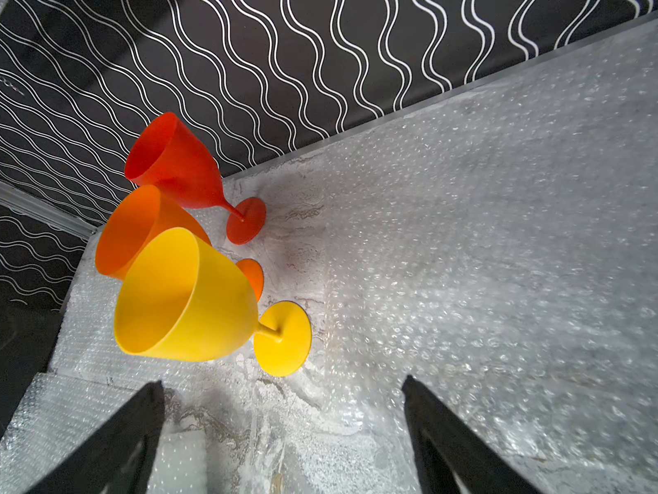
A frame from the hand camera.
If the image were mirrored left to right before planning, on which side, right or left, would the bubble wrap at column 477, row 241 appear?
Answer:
left
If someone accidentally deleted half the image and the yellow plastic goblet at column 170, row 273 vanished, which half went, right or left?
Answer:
left
